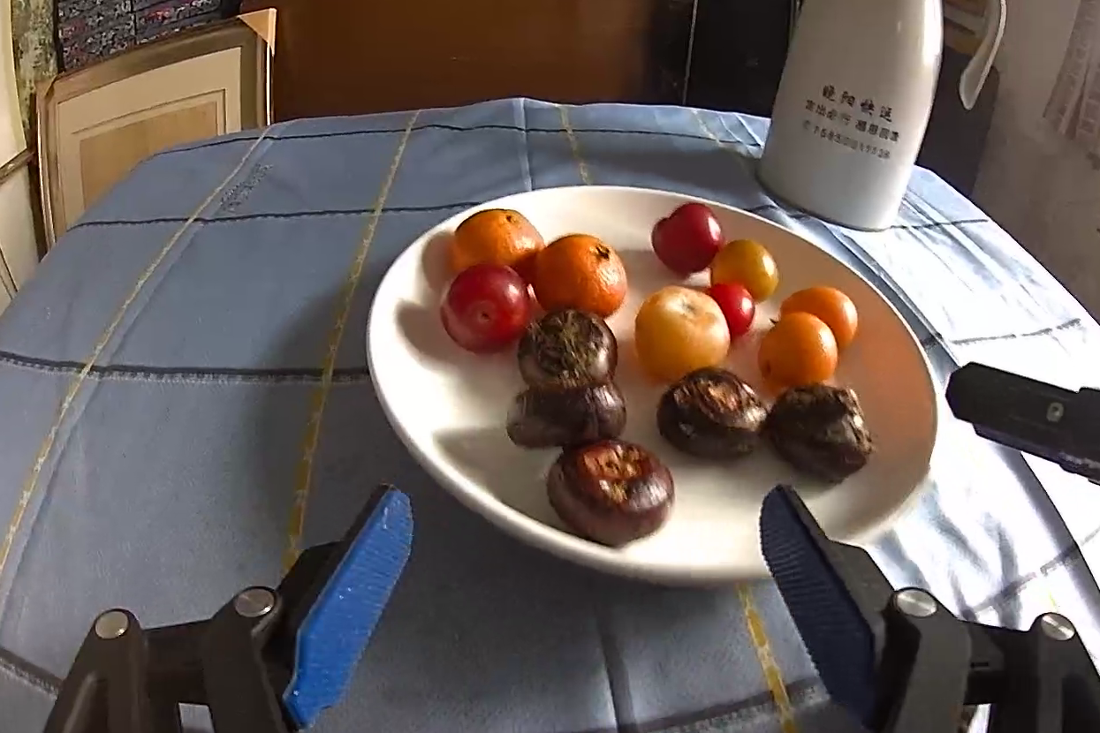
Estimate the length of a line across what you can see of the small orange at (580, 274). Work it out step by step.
Real span ≈ 4.2 cm
Edge pixels: (533, 269), (627, 279)
Apparent span = √((627 - 533)² + (279 - 269)²) = 95 px
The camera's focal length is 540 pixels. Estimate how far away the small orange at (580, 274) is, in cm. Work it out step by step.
Depth = focal length · real span / apparent span = 540 · 4.2 / 95 = 23.9 cm
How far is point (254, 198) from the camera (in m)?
0.358
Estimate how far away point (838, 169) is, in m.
0.395
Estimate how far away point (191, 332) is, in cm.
23.9
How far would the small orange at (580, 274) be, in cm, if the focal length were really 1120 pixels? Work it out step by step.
Depth = focal length · real span / apparent span = 1120 · 4.2 / 95 = 49.5 cm
